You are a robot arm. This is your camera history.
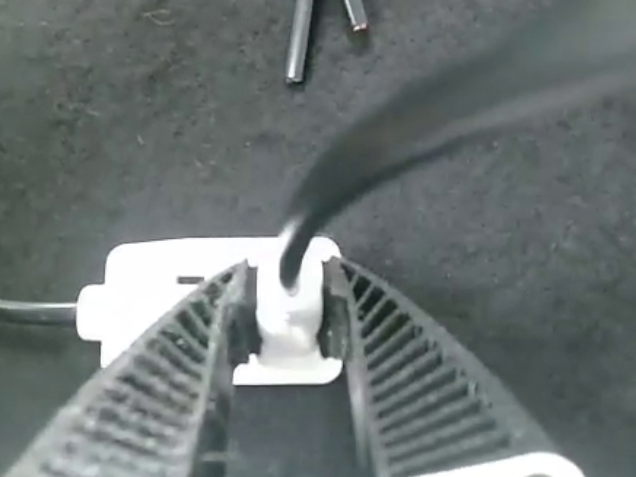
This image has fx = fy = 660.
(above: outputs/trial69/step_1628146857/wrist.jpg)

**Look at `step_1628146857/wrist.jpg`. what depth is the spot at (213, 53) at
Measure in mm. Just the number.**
166

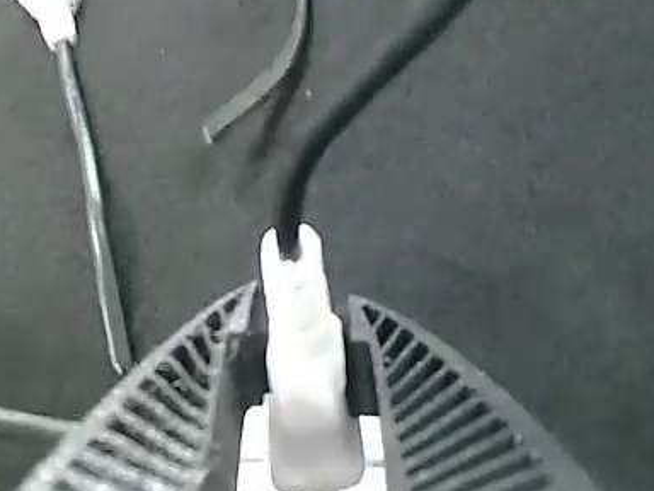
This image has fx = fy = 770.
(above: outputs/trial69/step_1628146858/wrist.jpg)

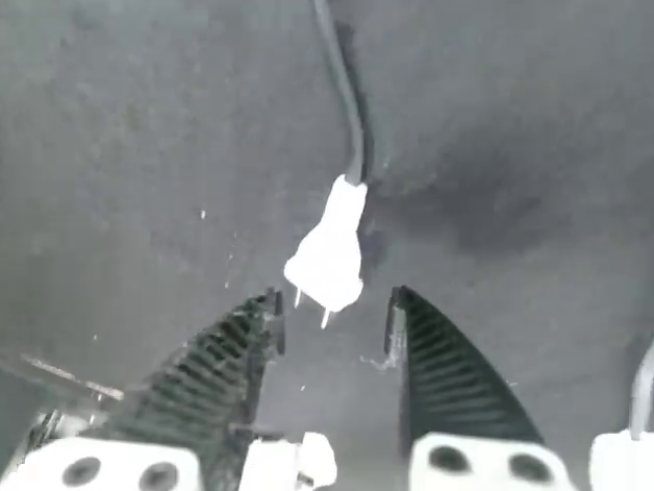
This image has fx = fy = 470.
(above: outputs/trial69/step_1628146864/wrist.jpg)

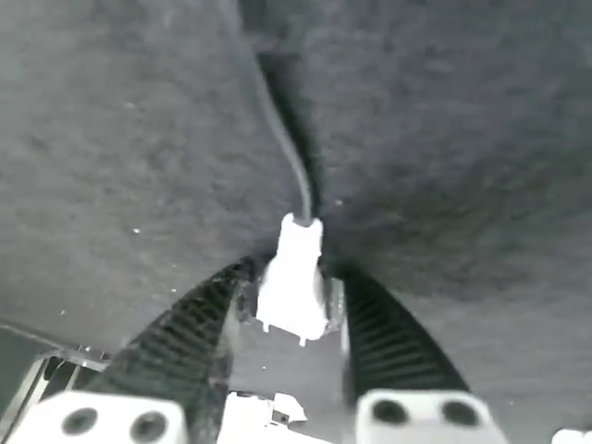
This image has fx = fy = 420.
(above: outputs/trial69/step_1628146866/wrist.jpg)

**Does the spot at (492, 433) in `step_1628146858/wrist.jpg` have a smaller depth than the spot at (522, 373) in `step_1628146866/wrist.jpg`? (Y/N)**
Y.

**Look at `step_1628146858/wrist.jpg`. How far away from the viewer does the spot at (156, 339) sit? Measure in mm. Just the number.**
187

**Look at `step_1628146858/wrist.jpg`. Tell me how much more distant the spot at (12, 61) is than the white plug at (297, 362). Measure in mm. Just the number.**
145

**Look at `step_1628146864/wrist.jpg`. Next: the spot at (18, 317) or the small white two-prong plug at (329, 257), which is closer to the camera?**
small white two-prong plug at (329, 257)

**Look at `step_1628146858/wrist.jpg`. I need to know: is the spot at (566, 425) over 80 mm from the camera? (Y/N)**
Y.

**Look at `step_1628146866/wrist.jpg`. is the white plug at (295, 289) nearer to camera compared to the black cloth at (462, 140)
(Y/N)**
N.

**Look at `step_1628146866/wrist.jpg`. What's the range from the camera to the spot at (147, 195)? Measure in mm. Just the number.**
109

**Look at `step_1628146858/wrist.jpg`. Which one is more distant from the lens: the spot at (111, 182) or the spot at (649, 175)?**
spot at (111, 182)

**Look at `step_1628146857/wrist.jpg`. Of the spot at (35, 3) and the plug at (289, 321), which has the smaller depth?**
plug at (289, 321)

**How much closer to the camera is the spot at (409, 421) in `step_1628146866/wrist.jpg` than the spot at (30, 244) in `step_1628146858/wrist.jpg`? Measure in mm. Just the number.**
141

